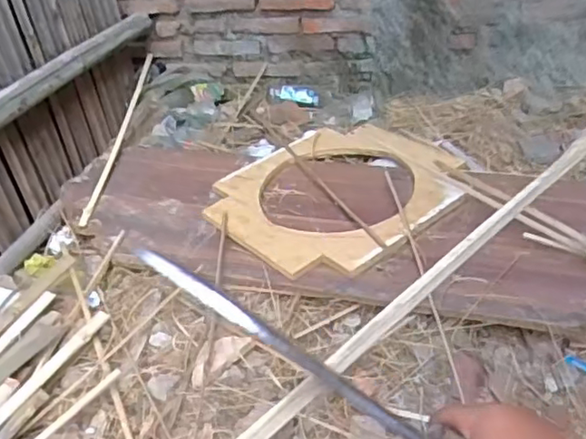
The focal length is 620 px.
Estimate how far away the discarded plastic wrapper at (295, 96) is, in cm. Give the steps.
Opposite edges: (269, 91), (319, 99)
Physical span ≈ 15.2 cm
Span in pixels = √((319 - 269)² + (99 - 91)²) = 51 px
Distance from the camera = focal length · physical span / span in pixels = 620 · 15.2 / 51 = 184.8 cm
